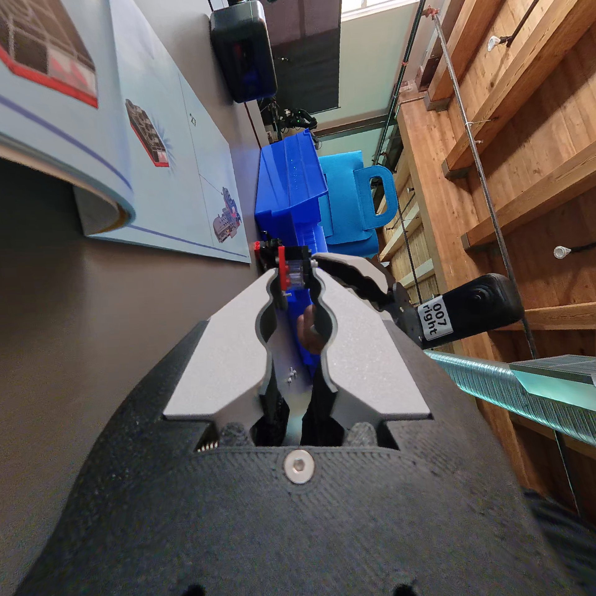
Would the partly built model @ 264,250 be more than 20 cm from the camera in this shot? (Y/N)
Y
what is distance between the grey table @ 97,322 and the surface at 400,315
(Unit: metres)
approx. 0.223 m
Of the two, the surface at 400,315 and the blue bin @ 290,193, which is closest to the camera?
the surface at 400,315
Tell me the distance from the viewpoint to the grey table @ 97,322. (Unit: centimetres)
approx. 7.8 cm
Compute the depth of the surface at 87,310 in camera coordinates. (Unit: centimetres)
approx. 7.5 cm
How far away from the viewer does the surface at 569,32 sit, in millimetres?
approx. 2085 mm
